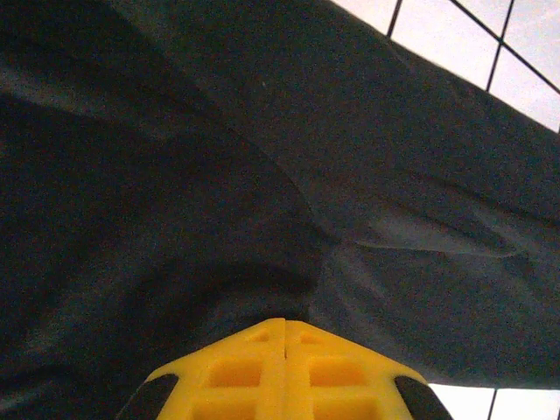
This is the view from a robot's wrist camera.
depth at point (475, 220) (cm): 25.7
depth at point (437, 237) (cm): 23.7
depth at point (328, 83) (cm): 20.3
depth at point (537, 281) (cm): 29.5
depth at point (43, 398) (cm): 13.9
depth at point (69, 204) (cm): 14.6
camera-to-point (113, 246) distance (cm): 15.2
